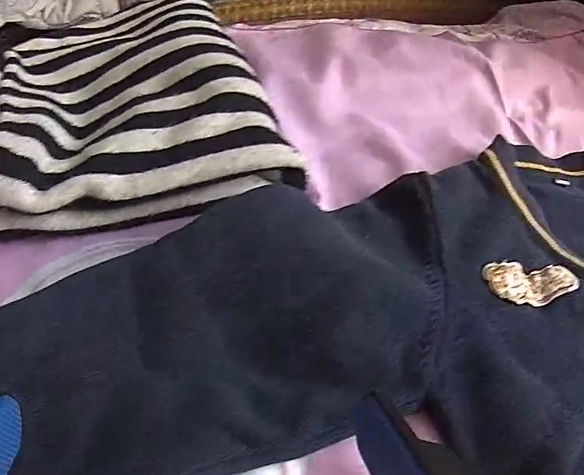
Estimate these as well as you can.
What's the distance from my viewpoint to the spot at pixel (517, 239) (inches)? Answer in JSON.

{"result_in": 10.2}

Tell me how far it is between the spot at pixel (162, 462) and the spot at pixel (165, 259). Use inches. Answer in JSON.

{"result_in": 3.7}

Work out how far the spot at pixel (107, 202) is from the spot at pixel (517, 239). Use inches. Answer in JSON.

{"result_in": 9.4}

